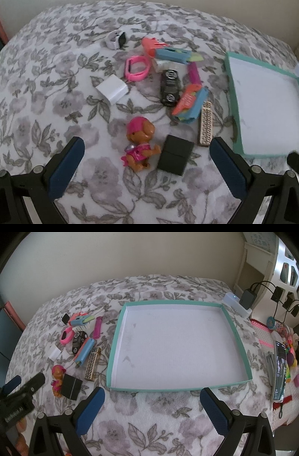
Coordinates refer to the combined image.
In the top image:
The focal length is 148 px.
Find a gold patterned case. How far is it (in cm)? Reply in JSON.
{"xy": [206, 124], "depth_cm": 22.1}
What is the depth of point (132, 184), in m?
0.185
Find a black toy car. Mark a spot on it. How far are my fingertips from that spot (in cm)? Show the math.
Where the fingertips would meet: pixel (146, 134), depth ≈ 13.1 cm
Black toy car: pixel (170, 87), depth ≈ 25.0 cm
Forward = object depth - fingertip depth = 25.0 - 13.1 = 11.9 cm
Right of the fingertips ≈ 4.1 cm
Down from the fingertips ≈ -5.0 cm
Distance = sqrt(forward^2 + right^2 + down^2) = sqrt(11.9^2 + 4.1^2 + (-5.0)^2) = 13.5 cm
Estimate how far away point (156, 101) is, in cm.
26.1
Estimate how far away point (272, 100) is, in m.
0.255
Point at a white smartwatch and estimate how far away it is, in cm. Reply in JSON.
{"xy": [117, 40], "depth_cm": 31.9}
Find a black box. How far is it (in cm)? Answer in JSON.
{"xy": [175, 154], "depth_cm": 18.5}
